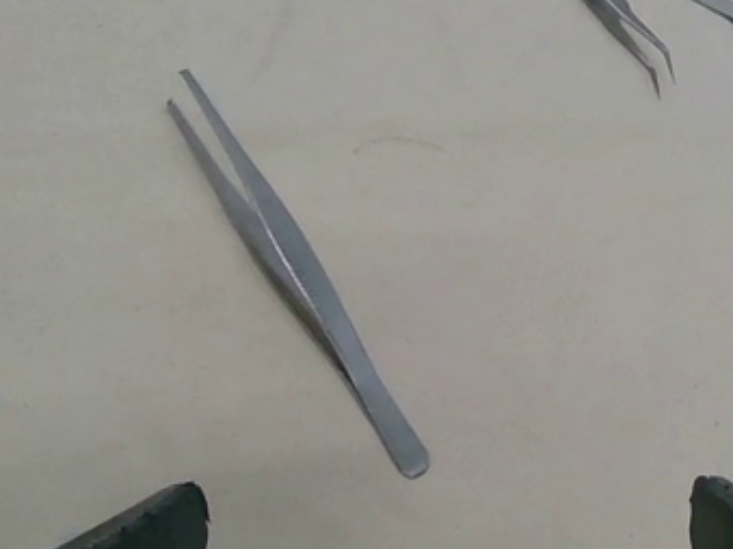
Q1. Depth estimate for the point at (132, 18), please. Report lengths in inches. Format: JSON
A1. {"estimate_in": 11.1}

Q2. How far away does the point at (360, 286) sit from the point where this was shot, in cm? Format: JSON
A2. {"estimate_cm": 26.4}

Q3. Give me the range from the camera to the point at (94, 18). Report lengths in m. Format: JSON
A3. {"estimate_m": 0.278}

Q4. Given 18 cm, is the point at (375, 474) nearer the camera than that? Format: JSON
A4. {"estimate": false}

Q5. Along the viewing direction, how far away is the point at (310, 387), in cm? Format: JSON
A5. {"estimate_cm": 24.7}

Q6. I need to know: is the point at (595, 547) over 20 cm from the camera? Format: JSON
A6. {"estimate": true}

